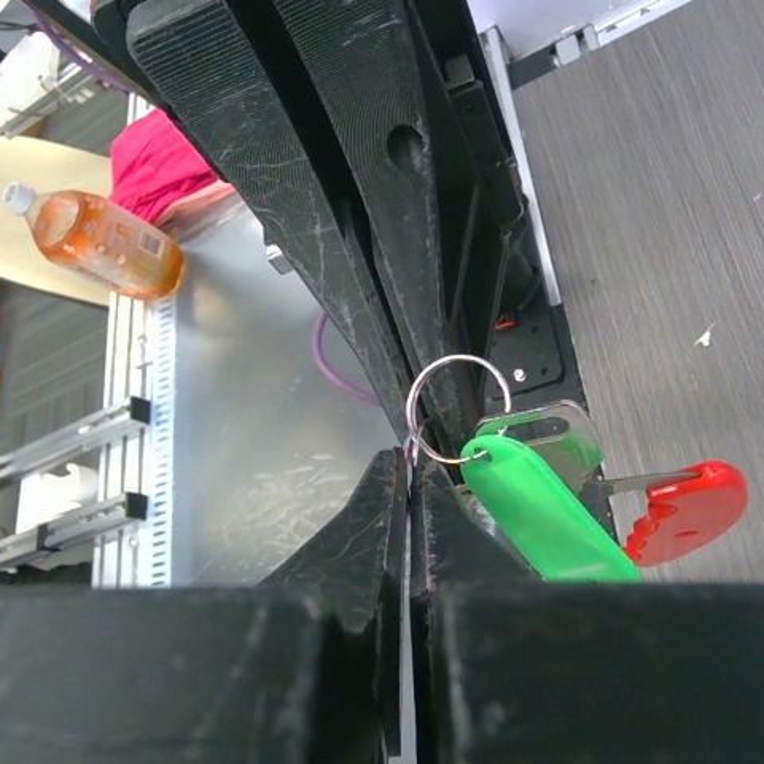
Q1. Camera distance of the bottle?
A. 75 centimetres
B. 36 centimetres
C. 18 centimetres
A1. A

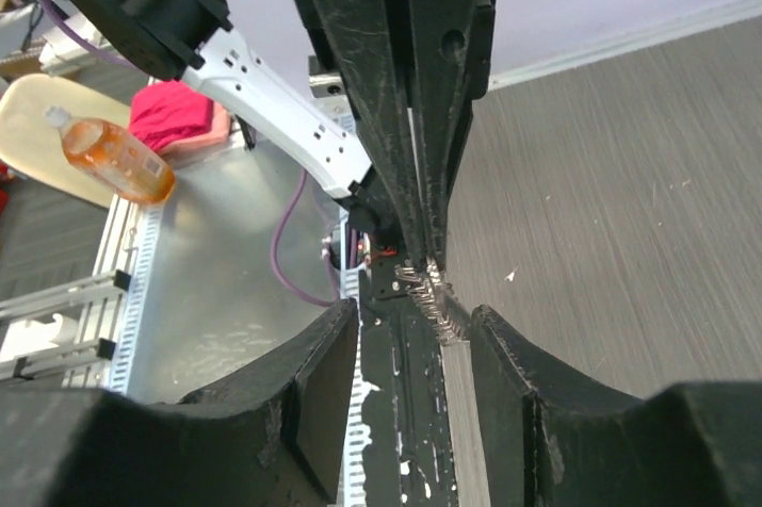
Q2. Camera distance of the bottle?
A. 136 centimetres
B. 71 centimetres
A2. B

